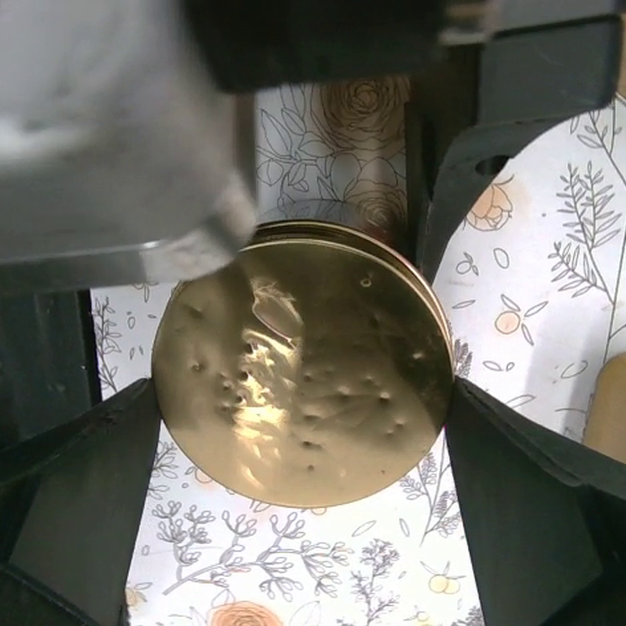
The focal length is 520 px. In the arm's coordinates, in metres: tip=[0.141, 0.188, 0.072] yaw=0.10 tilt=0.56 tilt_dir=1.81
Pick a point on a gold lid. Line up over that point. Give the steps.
Gold lid: at (304, 368)
Spot straight below the gripper: (304, 391)
Gap right in the image ≈ 0.000 m
Gap up in the image ≈ 0.010 m
Image right, in the arm's axes = (cos(yaw), sin(yaw)) = (cos(0.10), sin(0.10)) = (0.995, 0.100)
Image up, in the arm's axes = (-sin(yaw), cos(yaw)) = (-0.100, 0.995)
Move = gap right · image right + gap up · image up = 0.000 · (0.995, 0.100) + 0.010 · (-0.100, 0.995) = (-0.001, 0.010) m
New position = tip + move = (0.141, 0.188) + (-0.001, 0.010) = (0.140, 0.198) m
Distance to move = √((-0.001)² + 0.010²) = 0.010 m
Lined up before moving (within 0.02 m)? 0.010 < 0.02, so yes
